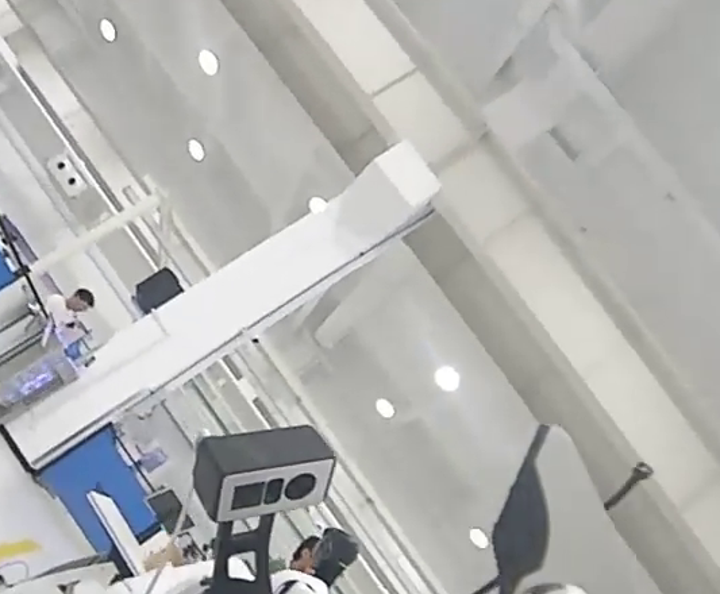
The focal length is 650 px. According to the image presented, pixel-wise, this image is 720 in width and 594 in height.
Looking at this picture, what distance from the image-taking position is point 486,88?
16.335 ft

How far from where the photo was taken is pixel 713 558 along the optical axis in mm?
4876

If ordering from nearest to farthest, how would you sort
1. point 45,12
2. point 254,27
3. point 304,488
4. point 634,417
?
point 304,488 → point 634,417 → point 254,27 → point 45,12

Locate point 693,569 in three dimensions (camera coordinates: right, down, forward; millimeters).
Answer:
(2515, 2058, 5135)

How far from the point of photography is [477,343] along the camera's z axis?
555.2cm

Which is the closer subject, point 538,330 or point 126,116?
point 538,330

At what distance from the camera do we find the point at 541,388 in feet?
17.776

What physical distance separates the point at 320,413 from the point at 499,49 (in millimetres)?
3501

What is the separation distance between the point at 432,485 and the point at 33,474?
12.235 ft

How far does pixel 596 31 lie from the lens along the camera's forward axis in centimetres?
442.4

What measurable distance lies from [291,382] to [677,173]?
363.9cm

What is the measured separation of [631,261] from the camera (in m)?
4.897

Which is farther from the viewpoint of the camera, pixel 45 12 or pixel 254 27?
pixel 45 12

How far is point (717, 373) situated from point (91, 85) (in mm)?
5820

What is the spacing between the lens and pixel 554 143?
488.2 centimetres

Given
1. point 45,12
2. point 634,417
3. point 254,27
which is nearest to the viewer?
point 634,417

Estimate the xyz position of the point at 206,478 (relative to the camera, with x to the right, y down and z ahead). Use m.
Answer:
(-0.071, 0.085, 0.293)

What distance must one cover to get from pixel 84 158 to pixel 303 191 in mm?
2125

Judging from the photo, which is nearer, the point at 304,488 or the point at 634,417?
the point at 304,488

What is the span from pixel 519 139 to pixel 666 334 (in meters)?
1.691

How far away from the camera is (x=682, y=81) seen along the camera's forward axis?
4.238 metres

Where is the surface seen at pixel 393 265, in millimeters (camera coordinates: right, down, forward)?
(275, -256, 5725)

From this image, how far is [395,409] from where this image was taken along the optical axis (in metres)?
6.414
